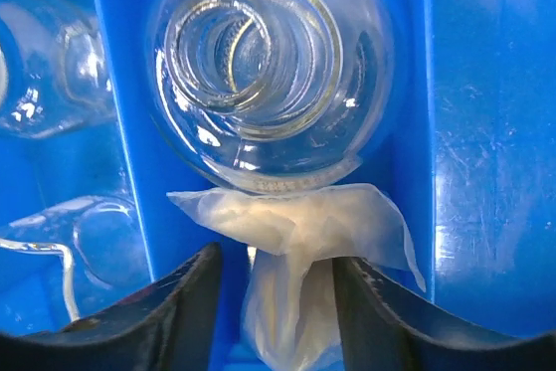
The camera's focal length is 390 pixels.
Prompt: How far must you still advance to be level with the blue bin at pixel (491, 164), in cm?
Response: 2.9 cm

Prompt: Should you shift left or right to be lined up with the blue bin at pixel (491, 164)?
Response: right

